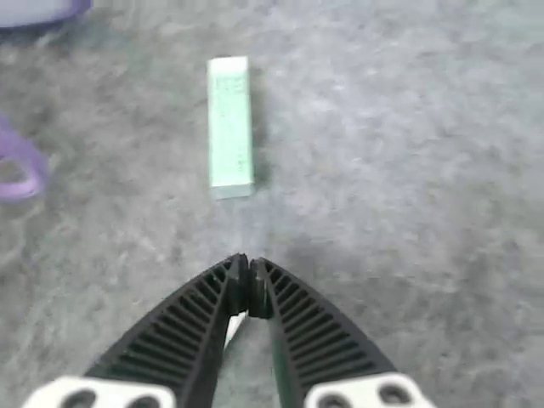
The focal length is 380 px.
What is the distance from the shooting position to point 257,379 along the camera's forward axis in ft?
0.47

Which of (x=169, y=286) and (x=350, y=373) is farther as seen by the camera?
(x=169, y=286)

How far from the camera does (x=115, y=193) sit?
0.17 m

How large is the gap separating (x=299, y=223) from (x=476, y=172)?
0.08 meters

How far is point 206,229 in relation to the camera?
16.0 cm

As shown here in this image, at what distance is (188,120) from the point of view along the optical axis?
177 mm

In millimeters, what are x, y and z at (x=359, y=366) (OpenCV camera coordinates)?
(17, 35, 83)

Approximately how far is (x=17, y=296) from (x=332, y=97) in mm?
158

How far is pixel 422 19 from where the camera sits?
0.642 ft

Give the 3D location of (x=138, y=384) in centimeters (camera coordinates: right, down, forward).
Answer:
(-2.8, 3.5, 7.6)

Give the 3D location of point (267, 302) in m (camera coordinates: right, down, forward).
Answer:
(-0.004, 0.029, 0.113)

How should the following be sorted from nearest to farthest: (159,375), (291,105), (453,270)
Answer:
1. (159,375)
2. (453,270)
3. (291,105)

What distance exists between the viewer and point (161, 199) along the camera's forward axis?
0.542ft

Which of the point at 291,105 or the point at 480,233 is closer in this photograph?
the point at 480,233

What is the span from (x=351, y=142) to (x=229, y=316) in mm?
95

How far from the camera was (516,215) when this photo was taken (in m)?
0.16

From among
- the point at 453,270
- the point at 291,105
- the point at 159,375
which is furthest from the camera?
the point at 291,105

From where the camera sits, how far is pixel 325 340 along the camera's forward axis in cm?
9.0

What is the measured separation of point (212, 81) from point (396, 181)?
0.293 ft

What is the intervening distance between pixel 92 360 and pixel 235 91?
0.12 m

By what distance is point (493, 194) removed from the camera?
0.531ft

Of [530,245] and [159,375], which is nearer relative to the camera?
[159,375]

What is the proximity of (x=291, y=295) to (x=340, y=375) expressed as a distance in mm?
34
